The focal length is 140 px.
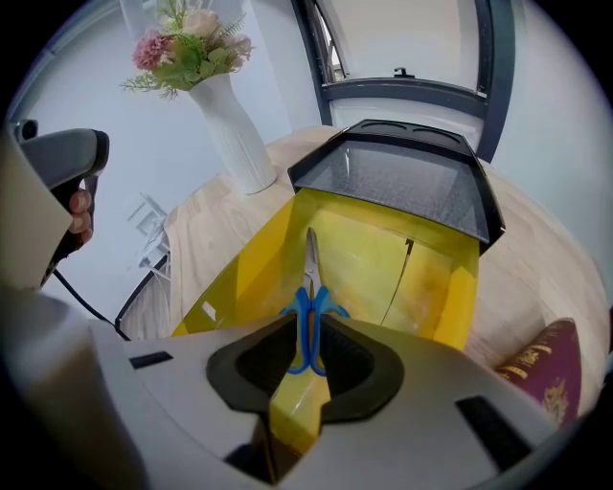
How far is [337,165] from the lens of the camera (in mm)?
165

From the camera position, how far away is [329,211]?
0.198 m

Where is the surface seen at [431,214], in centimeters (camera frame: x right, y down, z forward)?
(9.7, -2.3, 9.3)

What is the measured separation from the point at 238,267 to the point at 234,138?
9.06 inches

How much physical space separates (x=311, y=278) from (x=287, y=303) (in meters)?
0.036

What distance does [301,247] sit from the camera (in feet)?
0.583

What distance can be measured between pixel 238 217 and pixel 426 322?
310mm

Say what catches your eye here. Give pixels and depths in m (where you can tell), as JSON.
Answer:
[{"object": "dark red book", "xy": [551, 368]}, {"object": "open yellow container", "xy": [382, 257], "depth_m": 0.143}]

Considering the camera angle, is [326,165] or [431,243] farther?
[326,165]

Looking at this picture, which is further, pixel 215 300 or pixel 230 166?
pixel 230 166

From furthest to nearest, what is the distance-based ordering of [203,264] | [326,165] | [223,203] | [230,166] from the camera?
[223,203]
[230,166]
[203,264]
[326,165]

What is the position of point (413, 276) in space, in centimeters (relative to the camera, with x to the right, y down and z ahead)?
(10.4, 3.2, 12.3)

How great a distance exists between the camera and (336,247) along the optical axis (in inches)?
6.49

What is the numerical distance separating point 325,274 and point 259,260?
0.075 meters

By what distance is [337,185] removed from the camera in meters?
0.140

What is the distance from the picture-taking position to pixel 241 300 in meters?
0.153

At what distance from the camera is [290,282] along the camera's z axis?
0.507 ft

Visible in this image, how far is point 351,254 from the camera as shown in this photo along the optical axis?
6.11 inches
